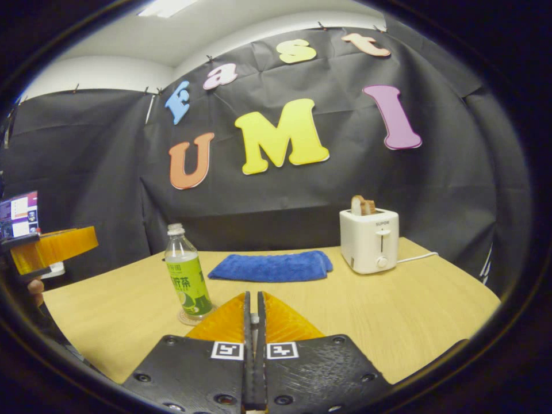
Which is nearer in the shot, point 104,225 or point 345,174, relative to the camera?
point 345,174

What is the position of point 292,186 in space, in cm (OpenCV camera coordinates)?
(6.6, -9.5, 74.2)

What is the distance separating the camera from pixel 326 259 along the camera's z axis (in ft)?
1.91

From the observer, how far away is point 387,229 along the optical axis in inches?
16.33

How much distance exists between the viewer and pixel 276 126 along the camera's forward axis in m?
0.74

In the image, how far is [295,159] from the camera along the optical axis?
0.72 m

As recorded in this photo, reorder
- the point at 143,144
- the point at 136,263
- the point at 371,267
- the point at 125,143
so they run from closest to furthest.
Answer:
1. the point at 371,267
2. the point at 136,263
3. the point at 125,143
4. the point at 143,144

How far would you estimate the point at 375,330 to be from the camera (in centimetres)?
21.4

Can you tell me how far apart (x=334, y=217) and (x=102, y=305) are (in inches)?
34.47

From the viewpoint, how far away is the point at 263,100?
742 millimetres

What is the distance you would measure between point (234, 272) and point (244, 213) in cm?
32.4

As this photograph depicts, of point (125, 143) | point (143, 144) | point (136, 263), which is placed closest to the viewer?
point (136, 263)

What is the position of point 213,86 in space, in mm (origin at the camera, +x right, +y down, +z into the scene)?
(-311, -773, 814)

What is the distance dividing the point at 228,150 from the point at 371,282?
2.617 feet

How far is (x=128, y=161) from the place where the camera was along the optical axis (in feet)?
3.12

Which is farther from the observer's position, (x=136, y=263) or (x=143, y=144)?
(x=143, y=144)

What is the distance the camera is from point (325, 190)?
0.70 m

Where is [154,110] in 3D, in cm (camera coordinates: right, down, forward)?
(-83.4, -83.3, 100.2)

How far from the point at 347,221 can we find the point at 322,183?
0.23 m

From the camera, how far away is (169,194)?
96.4 cm

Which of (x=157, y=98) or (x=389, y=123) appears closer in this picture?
(x=389, y=123)

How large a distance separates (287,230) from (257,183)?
0.25m

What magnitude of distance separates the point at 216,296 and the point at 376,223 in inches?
17.80
